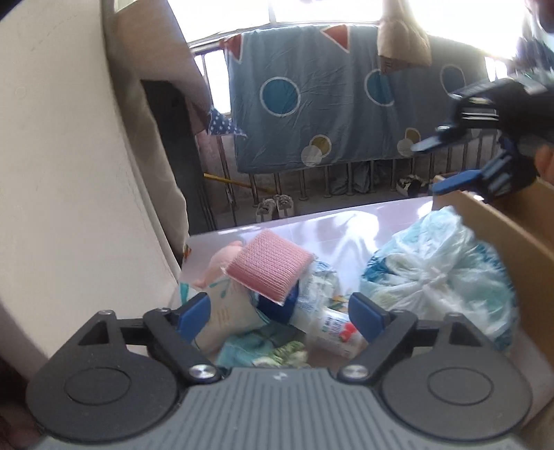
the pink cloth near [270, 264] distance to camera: 0.339 m.
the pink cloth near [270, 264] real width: 0.086 m.
